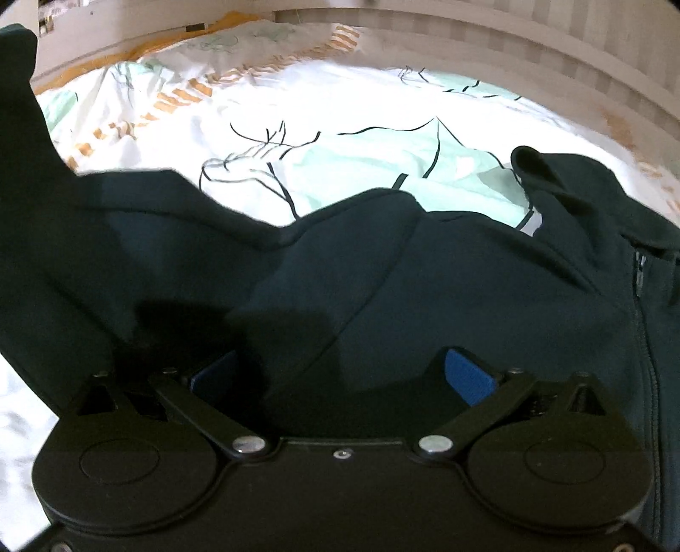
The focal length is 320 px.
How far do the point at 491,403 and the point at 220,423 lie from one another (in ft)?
0.214

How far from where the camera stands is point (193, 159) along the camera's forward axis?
238 mm

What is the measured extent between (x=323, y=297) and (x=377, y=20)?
1.030 metres

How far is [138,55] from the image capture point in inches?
20.66

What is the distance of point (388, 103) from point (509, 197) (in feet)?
0.751

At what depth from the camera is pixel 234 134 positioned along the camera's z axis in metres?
0.298

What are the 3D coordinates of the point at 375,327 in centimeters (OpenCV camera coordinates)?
(1.4, 2.1, 13.7)

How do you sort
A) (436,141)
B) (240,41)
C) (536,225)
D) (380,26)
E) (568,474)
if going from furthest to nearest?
1. (380,26)
2. (240,41)
3. (436,141)
4. (536,225)
5. (568,474)

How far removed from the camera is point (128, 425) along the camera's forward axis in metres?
0.052

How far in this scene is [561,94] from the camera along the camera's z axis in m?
0.571

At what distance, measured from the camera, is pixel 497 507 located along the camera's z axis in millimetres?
37

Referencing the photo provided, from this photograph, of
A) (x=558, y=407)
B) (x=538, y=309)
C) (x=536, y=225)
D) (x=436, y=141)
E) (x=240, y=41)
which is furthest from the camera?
(x=240, y=41)

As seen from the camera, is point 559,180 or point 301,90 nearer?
point 559,180

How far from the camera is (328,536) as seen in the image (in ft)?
0.116

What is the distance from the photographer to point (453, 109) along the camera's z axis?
14.24 inches

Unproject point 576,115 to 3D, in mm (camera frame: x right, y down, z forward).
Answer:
(514, -365, 491)

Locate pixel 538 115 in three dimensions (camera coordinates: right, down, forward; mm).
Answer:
(326, -277, 408)

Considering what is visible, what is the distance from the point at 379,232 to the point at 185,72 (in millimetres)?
581

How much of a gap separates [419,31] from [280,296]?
3.286 ft

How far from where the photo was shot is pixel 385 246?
15.6 cm

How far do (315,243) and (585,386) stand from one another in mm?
133

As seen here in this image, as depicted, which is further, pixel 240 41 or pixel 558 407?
pixel 240 41

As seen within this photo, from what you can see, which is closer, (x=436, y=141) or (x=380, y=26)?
(x=436, y=141)
